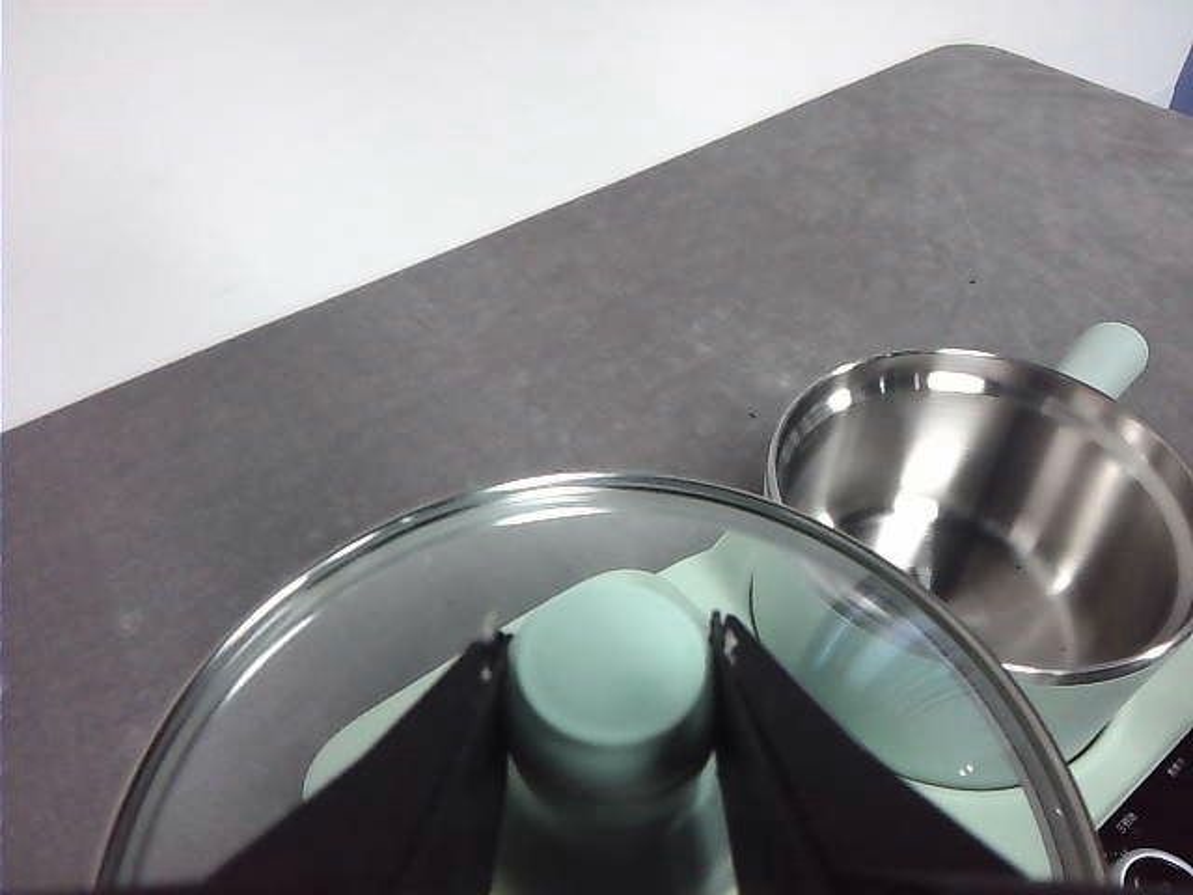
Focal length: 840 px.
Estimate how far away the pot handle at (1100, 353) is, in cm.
37.7
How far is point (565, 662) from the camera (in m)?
0.11
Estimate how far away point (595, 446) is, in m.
0.53
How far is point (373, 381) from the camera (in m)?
0.58
